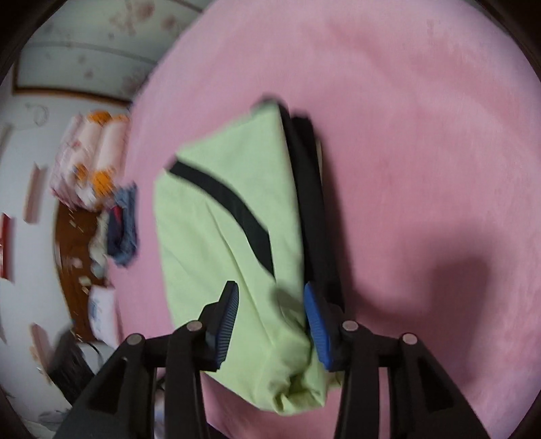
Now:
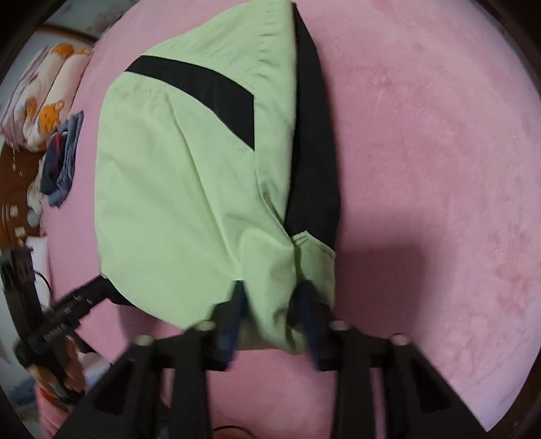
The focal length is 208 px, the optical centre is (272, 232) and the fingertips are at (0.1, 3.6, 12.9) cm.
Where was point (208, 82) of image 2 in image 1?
[237, 203]
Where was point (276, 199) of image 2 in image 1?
[298, 311]
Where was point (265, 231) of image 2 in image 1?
[291, 334]
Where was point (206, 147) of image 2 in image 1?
[246, 265]
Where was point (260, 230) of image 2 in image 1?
[288, 333]
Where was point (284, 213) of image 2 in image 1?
[305, 320]
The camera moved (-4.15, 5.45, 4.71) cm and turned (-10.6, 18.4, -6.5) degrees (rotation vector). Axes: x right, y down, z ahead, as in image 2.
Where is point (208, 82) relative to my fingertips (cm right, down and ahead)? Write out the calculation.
In image 1: (237, 203)
Lens distortion: too large to triangulate
Depth ≈ 14.6 cm
Right of the camera ≈ -5.8 cm
Down from the camera ≈ -13.7 cm
Offset = (right, down, depth) − fingertips = (-5.8, -13.7, 14.6) − (0.1, 3.6, 12.9) = (-5.9, -17.3, 1.7) cm
Between the fingers? no
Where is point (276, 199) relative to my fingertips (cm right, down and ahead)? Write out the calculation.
In image 1: (298, 311)
Lens distortion: too large to triangulate
Depth ≈ 12.5 cm
Right of the camera = (x − centre x) × depth ÷ focal length = (276 − 272) × 12.5 ÷ 208 = 0.2 cm
Down from the camera = (y − centre y) × depth ÷ focal length = (199 − 232) × 12.5 ÷ 208 = -2.0 cm
Offset = (right, down, depth) − fingertips = (0.2, -2.0, 12.5) − (0.1, 3.6, 12.9) = (0.1, -5.6, -0.4) cm
Between the fingers? no
